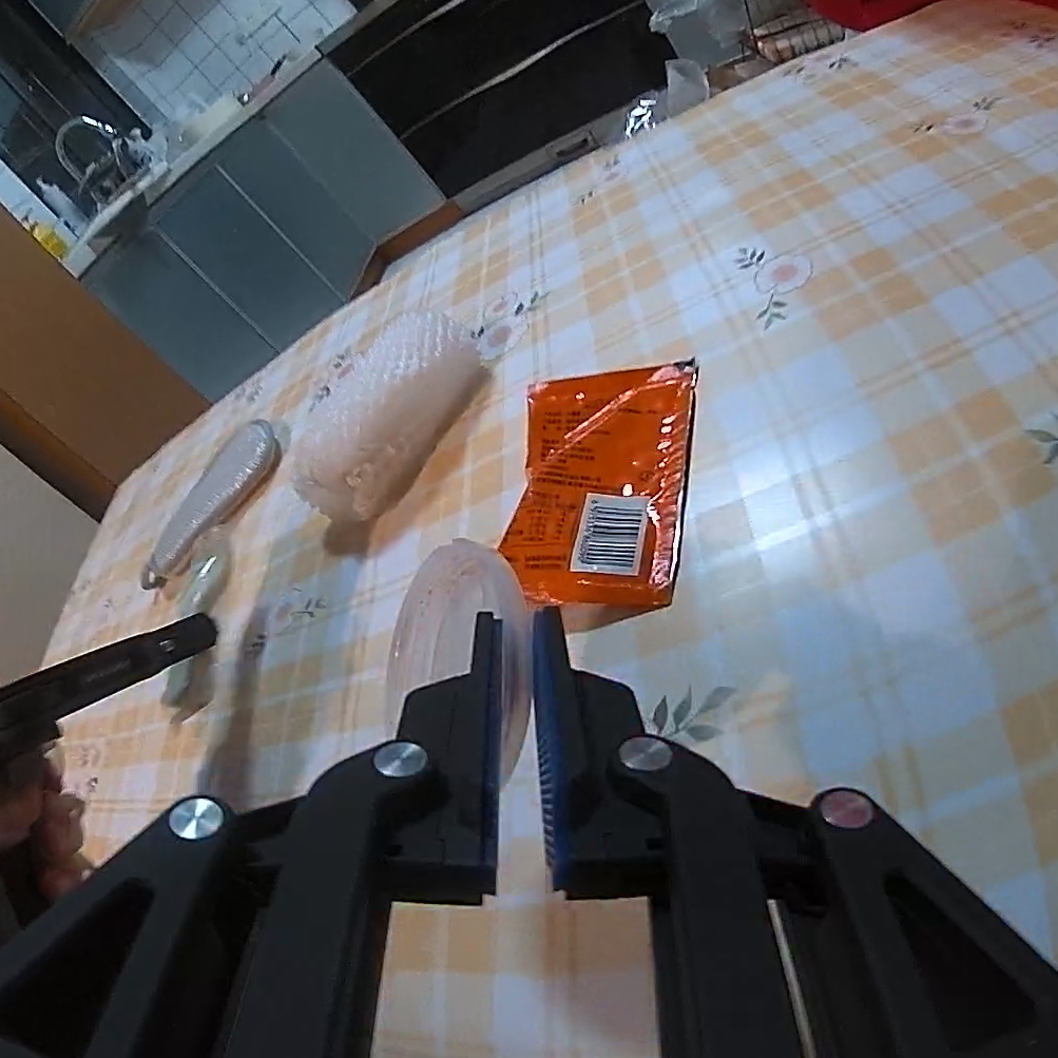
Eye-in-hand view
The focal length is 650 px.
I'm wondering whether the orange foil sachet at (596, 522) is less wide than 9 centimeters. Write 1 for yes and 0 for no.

1

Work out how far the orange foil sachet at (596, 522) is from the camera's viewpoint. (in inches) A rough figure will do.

Approximately 10 inches.

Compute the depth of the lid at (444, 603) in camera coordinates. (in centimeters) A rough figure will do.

The depth is 17 centimeters.

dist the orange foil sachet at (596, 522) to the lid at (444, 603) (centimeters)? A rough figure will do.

9 centimeters or so.

